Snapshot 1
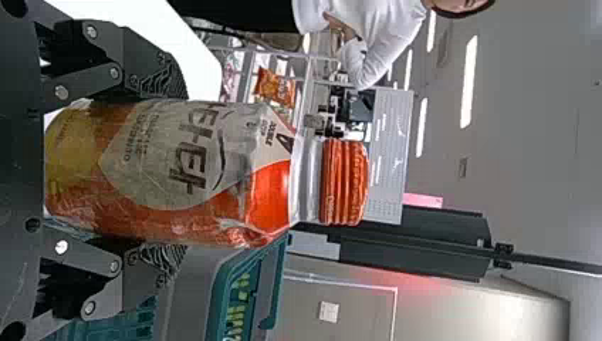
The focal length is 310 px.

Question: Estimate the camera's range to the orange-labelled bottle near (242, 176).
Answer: 0.12 metres from the camera.

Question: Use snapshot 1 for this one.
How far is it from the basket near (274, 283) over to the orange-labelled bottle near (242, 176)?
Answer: About 0.46 metres apart.

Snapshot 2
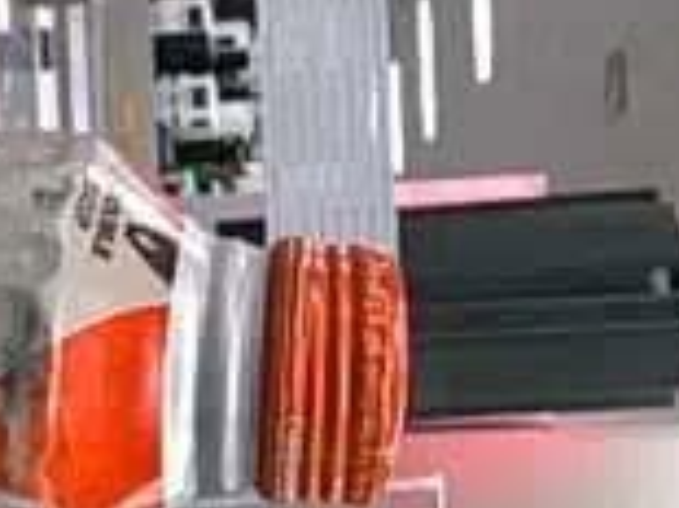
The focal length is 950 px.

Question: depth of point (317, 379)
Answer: Around 0.13 metres.

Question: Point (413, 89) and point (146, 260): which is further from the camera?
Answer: Probably point (413, 89).

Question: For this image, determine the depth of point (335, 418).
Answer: Around 0.13 metres.

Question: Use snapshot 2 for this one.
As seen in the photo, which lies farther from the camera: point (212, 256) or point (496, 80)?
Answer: Point (496, 80) is further away.

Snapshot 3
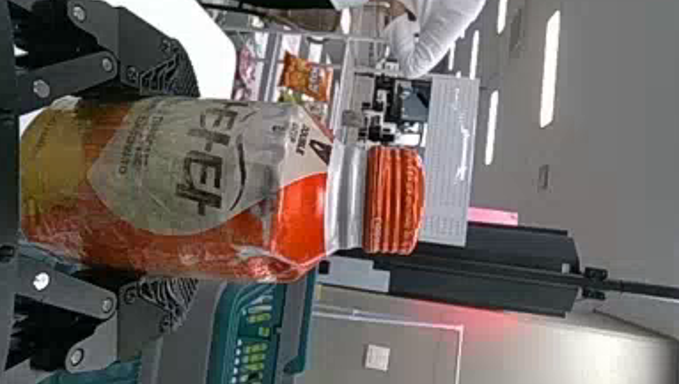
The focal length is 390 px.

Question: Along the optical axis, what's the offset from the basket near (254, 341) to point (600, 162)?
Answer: Point (600, 162) is farther by 2.49 metres.

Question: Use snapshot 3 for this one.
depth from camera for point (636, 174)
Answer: It's roughly 2.56 metres from the lens.

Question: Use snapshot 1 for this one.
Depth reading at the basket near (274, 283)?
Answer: About 0.54 metres from the camera.

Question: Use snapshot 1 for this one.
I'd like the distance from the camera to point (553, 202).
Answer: Roughly 2.31 metres.

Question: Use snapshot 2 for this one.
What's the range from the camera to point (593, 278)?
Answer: Its depth is about 1.46 metres.

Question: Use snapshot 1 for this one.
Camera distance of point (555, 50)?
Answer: Approximately 2.61 metres.

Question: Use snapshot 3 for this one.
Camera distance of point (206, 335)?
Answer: 0.25 metres or so.

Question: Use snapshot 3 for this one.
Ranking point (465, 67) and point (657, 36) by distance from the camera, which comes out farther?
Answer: Point (465, 67) is further away.

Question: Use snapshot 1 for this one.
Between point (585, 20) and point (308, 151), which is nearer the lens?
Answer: The nearer one is point (308, 151).

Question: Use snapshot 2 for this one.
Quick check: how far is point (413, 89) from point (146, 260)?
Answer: That's roughly 7.64 metres.

